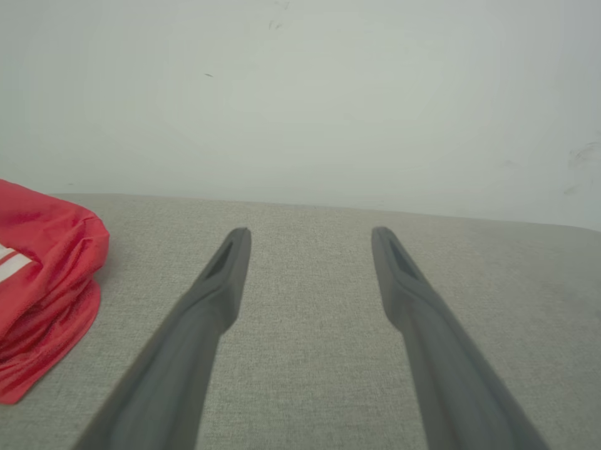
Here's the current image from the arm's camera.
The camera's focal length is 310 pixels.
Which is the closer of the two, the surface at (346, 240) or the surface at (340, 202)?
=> The surface at (346, 240).
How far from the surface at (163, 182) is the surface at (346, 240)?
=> Roughly 411 mm.
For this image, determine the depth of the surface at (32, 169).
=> Roughly 585 mm.
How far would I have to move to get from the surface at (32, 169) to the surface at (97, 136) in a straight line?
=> Roughly 149 mm.
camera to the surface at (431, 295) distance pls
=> Roughly 74 mm.
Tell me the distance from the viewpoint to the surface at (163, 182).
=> Roughly 613 mm.
